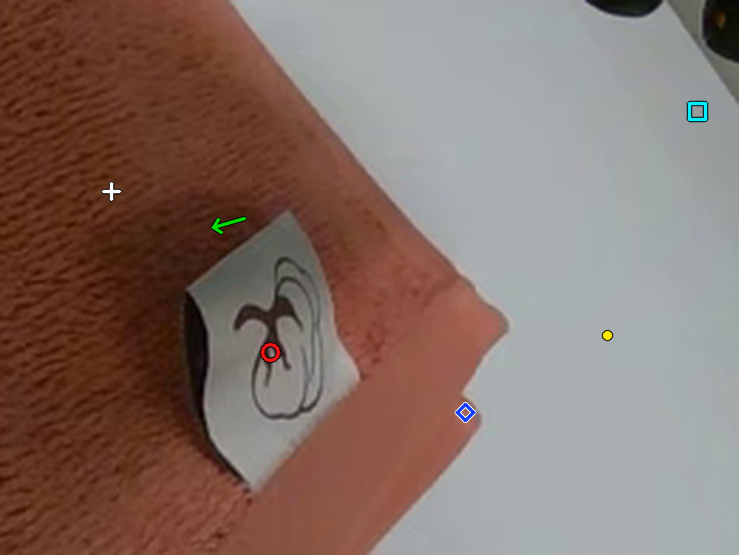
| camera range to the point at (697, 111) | 541 millimetres |
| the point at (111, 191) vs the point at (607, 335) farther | the point at (607, 335) |
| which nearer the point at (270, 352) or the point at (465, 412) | the point at (270, 352) |
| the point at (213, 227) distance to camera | 193 millimetres |
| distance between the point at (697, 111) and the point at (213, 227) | 398 millimetres |
